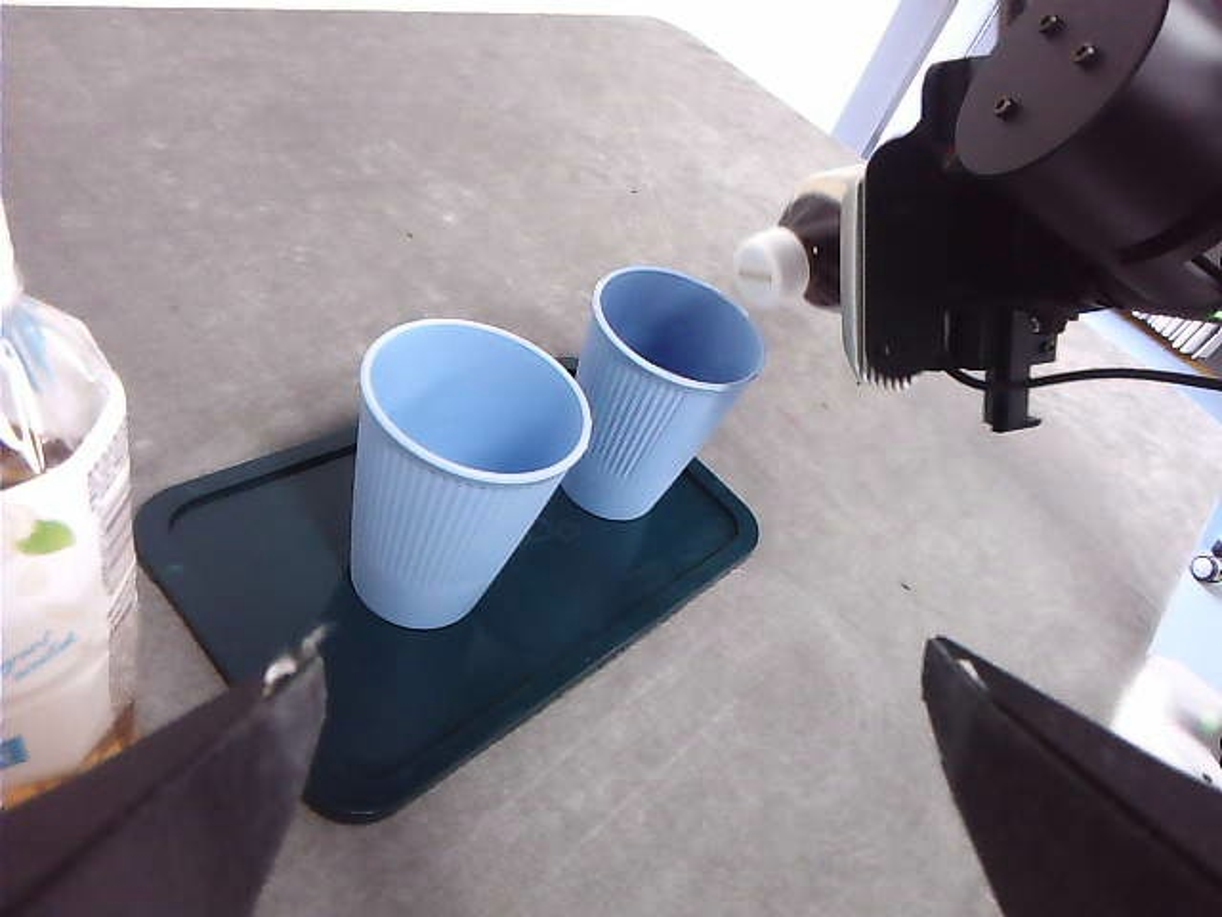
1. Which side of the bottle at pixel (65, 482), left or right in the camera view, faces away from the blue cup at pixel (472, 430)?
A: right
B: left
B
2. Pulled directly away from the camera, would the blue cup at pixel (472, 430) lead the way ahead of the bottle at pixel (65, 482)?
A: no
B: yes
B
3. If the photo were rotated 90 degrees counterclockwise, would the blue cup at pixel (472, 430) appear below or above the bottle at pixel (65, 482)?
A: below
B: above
B
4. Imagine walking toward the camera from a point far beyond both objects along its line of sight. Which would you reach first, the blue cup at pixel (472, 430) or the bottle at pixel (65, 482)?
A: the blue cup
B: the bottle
A
